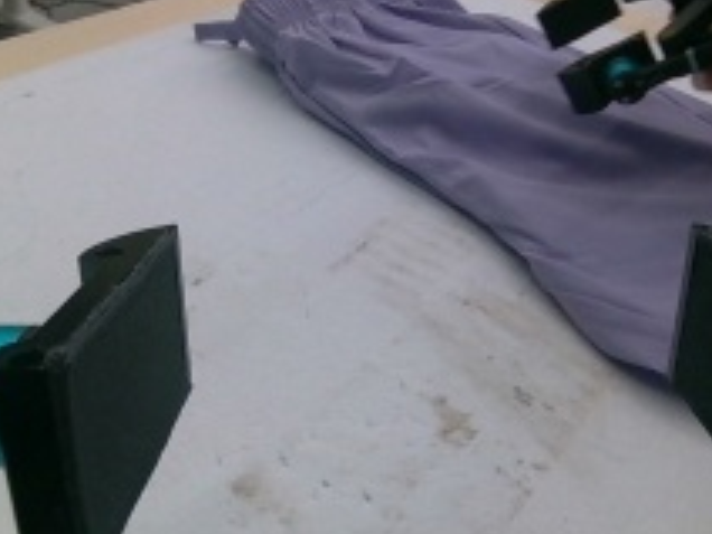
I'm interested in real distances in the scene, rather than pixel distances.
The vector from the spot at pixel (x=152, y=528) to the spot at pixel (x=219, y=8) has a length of 16.7 inches.
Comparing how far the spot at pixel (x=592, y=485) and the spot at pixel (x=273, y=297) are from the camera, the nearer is the spot at pixel (x=592, y=485).
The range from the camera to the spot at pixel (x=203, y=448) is 9.5 inches.
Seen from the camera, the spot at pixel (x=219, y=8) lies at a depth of 21.4 inches.
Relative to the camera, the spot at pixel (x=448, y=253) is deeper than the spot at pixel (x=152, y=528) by 4.5 inches.
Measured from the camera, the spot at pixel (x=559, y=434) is 10.2 inches away.
